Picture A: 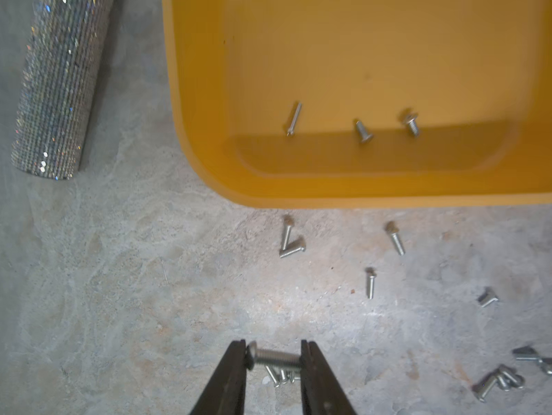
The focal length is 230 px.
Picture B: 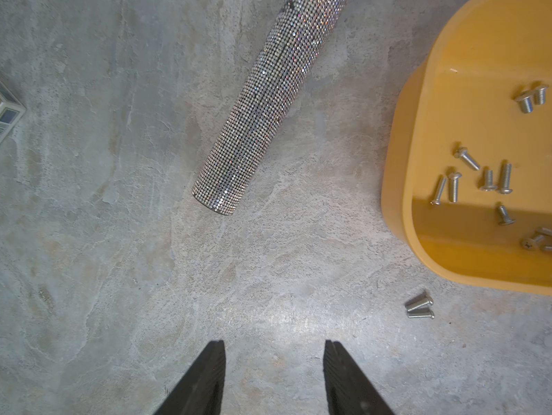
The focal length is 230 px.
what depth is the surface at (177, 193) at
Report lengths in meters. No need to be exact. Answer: 0.21
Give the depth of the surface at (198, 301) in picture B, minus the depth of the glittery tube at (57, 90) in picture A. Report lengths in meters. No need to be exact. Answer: 0.06
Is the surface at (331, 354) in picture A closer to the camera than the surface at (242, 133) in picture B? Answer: No
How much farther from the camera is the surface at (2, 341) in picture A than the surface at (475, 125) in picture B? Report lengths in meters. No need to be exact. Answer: 0.04
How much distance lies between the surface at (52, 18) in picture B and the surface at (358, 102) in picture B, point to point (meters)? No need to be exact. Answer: 0.27
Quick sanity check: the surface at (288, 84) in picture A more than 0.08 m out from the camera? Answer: Yes
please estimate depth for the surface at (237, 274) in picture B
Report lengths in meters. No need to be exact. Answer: 0.22
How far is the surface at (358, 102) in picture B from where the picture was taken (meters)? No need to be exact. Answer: 0.20
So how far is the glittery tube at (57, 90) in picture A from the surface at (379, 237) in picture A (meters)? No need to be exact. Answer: 0.26
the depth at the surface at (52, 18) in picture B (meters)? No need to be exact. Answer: 0.20
